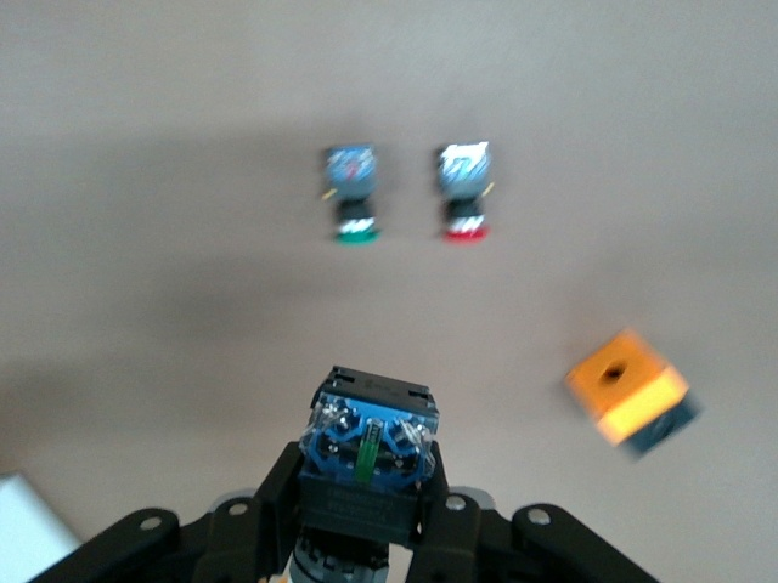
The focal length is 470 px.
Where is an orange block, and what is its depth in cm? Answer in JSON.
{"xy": [626, 394], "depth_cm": 40.9}
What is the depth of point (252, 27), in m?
0.346
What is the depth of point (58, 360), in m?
0.446
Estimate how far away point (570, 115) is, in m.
0.381
